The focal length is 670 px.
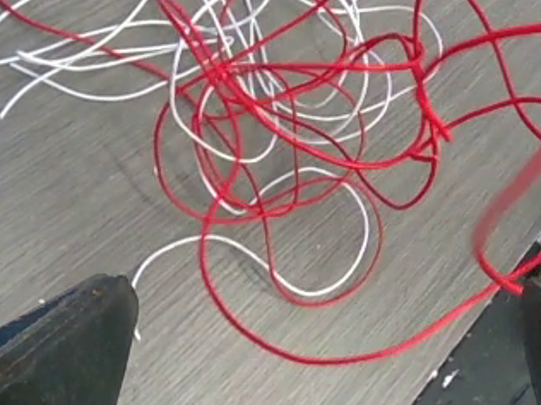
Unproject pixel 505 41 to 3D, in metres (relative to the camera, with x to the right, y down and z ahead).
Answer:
(0.176, -0.121, 0.488)

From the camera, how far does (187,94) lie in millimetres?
347

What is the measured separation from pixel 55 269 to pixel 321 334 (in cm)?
13.9

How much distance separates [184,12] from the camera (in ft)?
1.165

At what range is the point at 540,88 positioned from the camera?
50.0 cm

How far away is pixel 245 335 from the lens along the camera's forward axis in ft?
1.105

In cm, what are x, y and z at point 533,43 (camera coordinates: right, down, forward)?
(20.5, -12.4, 50.6)

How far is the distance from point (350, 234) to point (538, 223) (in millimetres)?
171

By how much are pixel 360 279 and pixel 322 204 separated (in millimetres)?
48

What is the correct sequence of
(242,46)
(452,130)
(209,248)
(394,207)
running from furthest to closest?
(452,130) > (394,207) > (242,46) > (209,248)

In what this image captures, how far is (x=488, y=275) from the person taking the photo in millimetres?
430

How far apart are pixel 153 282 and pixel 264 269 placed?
59 millimetres

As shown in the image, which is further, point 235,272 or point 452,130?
point 452,130

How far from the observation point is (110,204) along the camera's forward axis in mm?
316

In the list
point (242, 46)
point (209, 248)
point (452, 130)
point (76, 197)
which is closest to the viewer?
point (76, 197)

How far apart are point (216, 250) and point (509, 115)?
10.14 inches

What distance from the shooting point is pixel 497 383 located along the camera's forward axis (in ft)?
1.359

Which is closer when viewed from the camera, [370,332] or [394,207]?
[370,332]

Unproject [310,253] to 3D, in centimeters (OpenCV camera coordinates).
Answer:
(2.2, 2.8, 36.5)

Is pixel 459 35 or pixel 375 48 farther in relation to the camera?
pixel 459 35

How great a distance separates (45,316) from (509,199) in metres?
0.397

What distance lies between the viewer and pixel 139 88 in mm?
335

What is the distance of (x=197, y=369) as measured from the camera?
321mm
